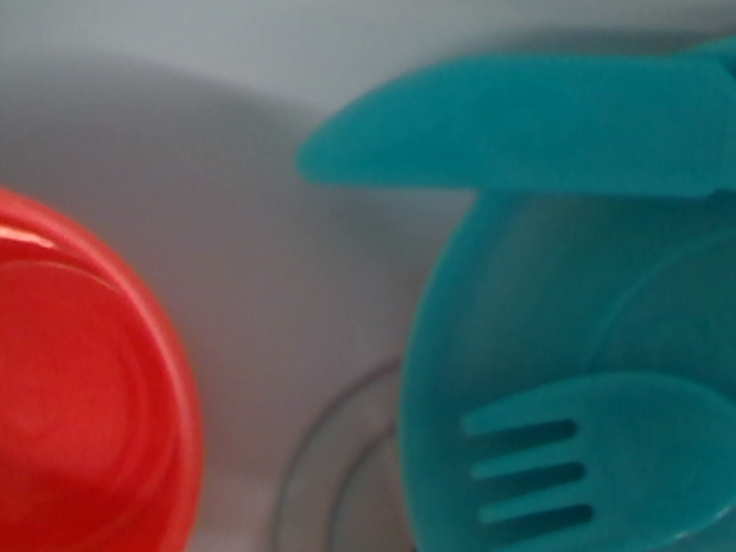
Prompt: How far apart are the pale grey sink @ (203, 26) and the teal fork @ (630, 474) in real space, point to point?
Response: 83 mm

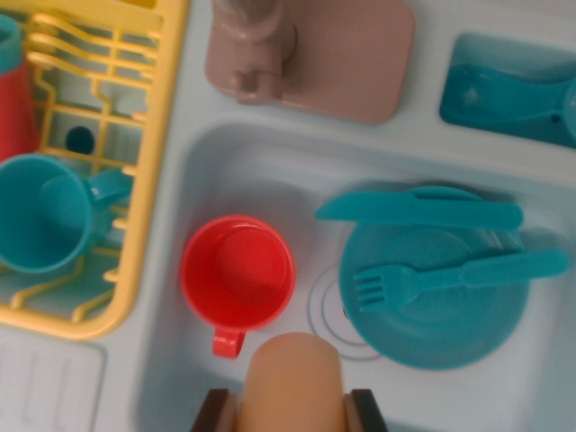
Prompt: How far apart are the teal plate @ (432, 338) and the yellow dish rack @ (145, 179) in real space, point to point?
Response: 172 mm

